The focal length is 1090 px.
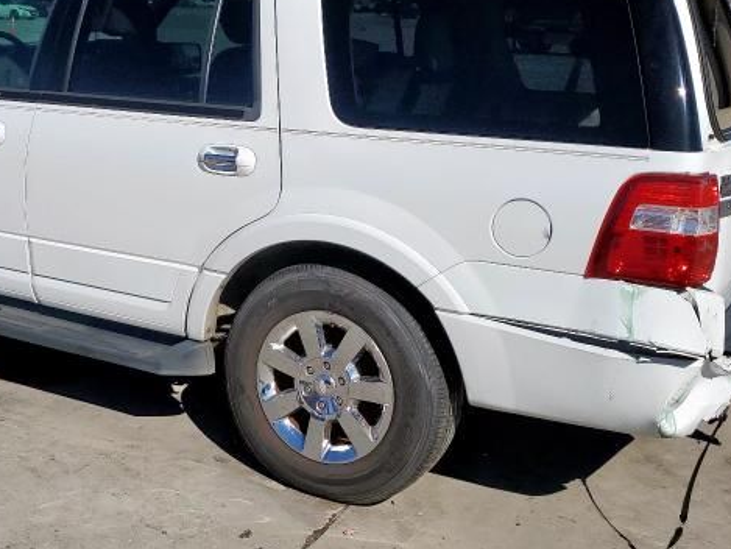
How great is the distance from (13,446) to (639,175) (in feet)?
8.41

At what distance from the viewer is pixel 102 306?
4.25 m

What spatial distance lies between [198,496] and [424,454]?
0.83 metres

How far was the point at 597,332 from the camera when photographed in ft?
11.1

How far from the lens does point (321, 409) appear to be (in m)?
3.85

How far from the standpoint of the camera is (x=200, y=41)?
4016mm

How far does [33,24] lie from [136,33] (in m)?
0.54

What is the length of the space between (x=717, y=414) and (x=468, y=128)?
1.22 m

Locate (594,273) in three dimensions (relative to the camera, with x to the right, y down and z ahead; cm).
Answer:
(69, 0, 335)

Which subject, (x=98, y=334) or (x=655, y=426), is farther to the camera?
(x=98, y=334)

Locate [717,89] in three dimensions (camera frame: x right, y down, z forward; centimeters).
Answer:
(112, -59, 357)

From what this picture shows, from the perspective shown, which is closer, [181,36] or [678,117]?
[678,117]

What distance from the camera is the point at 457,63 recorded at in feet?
11.7

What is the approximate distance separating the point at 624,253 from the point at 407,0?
1116 mm

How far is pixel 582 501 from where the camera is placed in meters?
4.09

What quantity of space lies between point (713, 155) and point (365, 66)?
116 centimetres

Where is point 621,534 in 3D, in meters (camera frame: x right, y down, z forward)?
(0.87, 0.88, 3.86)

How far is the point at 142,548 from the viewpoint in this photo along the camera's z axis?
11.6 ft

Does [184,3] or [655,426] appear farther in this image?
[184,3]

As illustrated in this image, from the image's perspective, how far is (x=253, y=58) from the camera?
385 cm

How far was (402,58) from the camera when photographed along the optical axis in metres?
3.66
